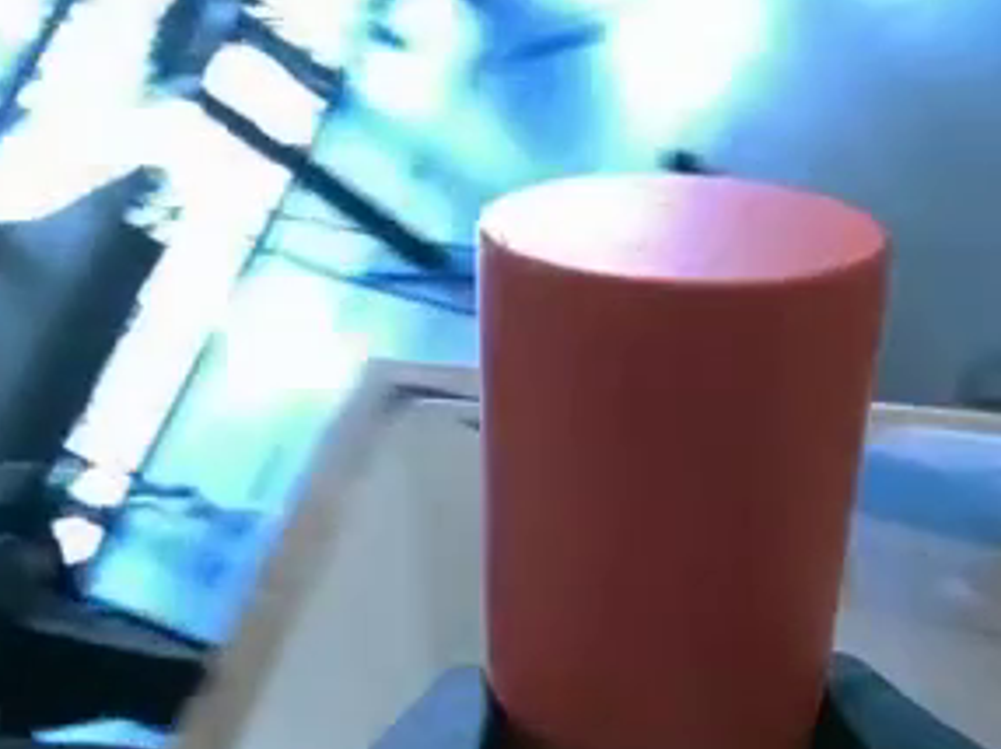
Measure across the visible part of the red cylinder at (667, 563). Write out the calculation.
True size ≈ 2.7 cm
Endpoints: (484, 563), (841, 563)
Size in the image = 841 - 484 = 357 px
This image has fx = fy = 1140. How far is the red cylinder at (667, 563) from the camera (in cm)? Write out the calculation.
Distance from the camera = focal length · true size / size in the image = 1140 · 2.7 / 357 = 8.6 cm
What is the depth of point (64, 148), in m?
3.26
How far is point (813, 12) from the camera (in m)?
2.17
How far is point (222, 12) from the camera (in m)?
3.44
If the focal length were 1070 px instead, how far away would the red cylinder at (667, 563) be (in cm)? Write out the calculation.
Distance from the camera = focal length · true size / size in the image = 1070 · 2.7 / 357 = 8.1 cm
